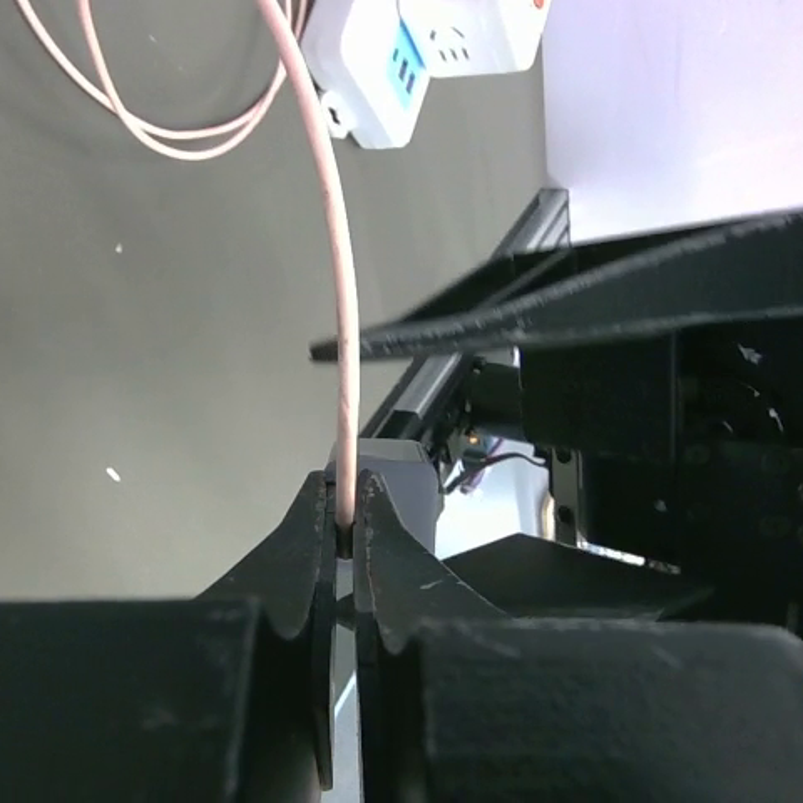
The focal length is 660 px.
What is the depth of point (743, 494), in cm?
15.8
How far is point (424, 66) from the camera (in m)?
0.359
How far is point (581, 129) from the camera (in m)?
0.673
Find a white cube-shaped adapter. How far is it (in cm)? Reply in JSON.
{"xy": [464, 37], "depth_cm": 32.9}
